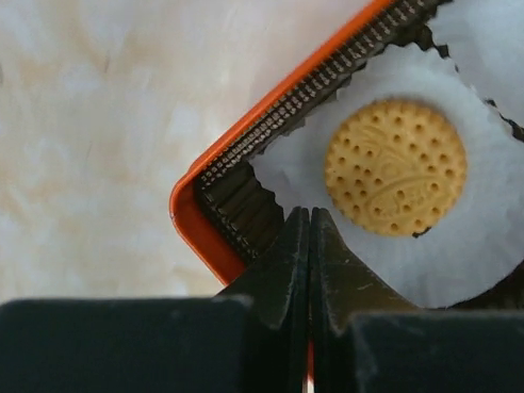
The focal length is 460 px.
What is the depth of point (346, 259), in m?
0.101
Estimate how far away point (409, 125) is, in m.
0.156
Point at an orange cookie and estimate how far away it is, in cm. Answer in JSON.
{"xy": [395, 166], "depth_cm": 16.1}
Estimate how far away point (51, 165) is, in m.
0.210
